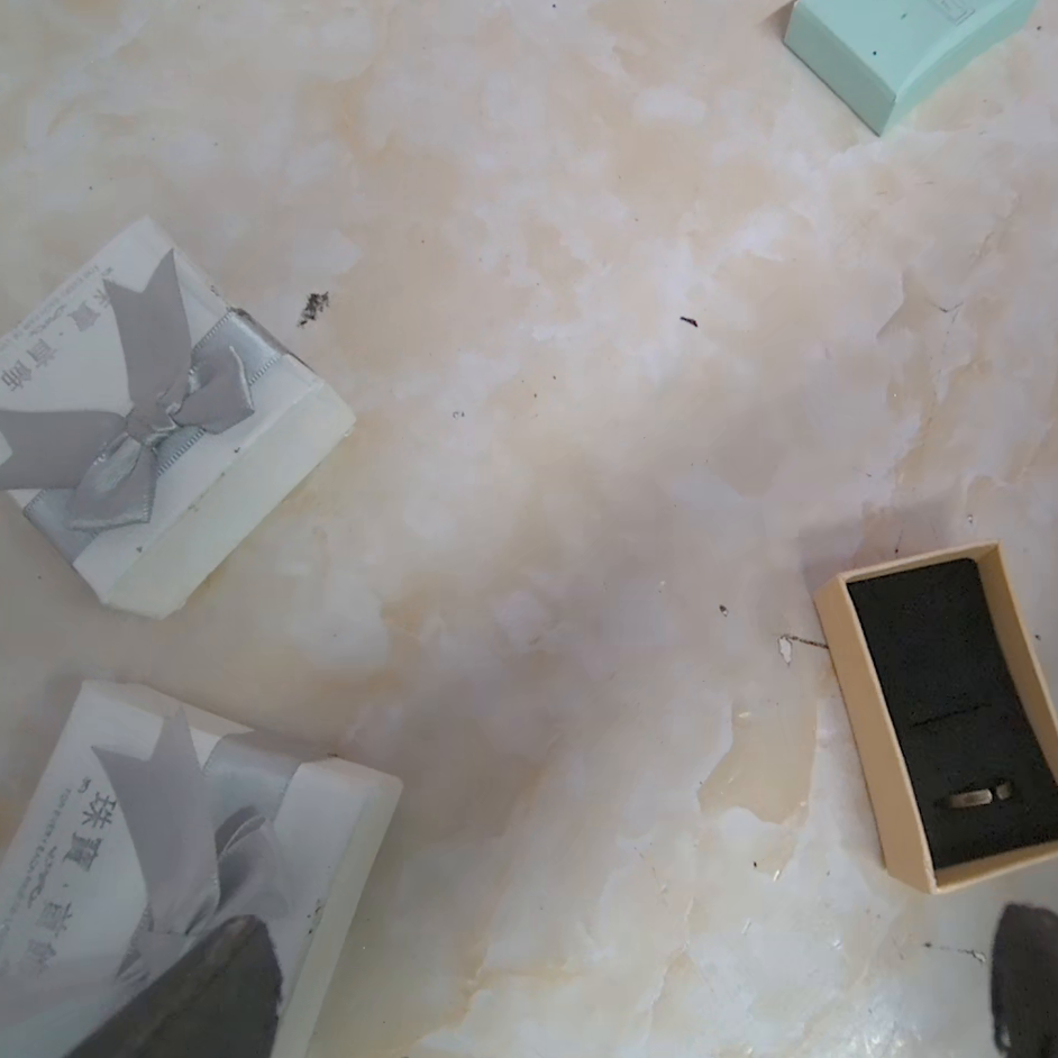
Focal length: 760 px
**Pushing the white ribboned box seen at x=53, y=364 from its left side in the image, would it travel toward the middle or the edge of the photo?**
the middle

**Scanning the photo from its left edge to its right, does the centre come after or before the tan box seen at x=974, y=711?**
before

